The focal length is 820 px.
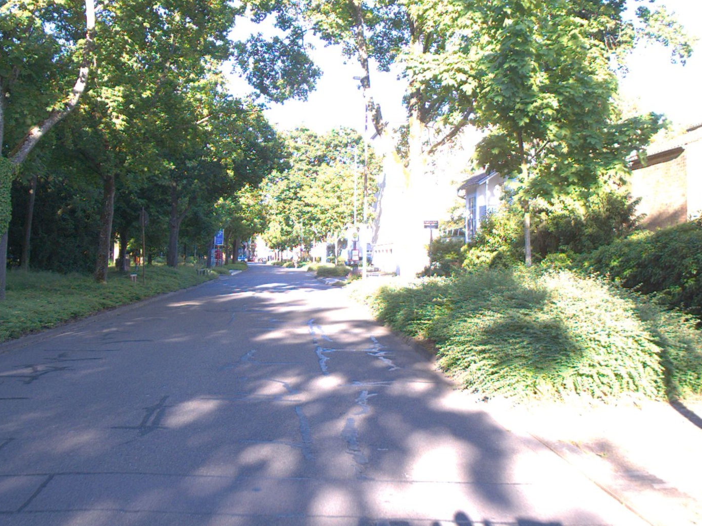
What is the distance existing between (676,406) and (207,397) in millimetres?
4805

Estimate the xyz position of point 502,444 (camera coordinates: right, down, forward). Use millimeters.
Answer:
(1293, 1484, 7167)

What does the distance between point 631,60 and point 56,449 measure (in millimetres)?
19085

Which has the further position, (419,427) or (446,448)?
(419,427)

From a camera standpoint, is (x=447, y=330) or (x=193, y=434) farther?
(x=447, y=330)

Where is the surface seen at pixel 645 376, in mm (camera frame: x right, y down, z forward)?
(3032, 1117, 8703)

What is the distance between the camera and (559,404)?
8465mm

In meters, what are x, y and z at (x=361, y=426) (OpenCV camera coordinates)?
(0.10, 1.44, 7.67)

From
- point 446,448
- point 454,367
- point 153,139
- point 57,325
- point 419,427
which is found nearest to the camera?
point 446,448

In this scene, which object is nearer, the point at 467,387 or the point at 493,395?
the point at 493,395

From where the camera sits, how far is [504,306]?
1078cm

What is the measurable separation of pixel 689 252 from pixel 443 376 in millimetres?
6249

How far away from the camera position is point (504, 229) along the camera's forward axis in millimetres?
30920

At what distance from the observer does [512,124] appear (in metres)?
13.4

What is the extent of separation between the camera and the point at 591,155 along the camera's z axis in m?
13.5

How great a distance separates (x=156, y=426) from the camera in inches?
290

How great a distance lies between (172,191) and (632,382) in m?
45.0

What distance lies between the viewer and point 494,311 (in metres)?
10.6

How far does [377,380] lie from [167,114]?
21.7 metres

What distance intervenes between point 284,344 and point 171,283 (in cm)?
2235

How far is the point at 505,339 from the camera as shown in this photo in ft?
32.2

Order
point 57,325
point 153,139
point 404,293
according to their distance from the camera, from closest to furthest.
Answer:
1. point 57,325
2. point 404,293
3. point 153,139

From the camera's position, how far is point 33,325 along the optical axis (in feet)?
51.8
